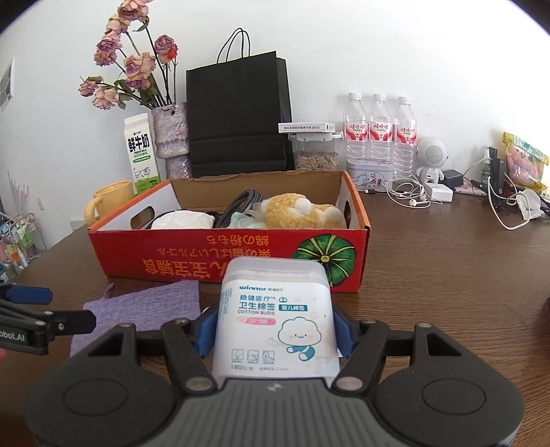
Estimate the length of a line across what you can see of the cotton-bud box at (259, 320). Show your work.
Real size ~ 5.2 cm
Edge pixels: (217, 320), (334, 321)
Size in the image = sqrt((334 - 217)**2 + (321 - 320)**2) = 117 px
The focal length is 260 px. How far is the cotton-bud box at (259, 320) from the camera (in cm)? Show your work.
Depth = focal length * real size / size in the image = 260 * 5.2 / 117 = 11.6 cm
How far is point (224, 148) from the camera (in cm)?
58.8
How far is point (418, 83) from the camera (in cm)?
47.8
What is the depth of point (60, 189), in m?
0.980
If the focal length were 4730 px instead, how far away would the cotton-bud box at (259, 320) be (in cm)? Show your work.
Depth = focal length * real size / size in the image = 4730 * 5.2 / 117 = 210.2 cm
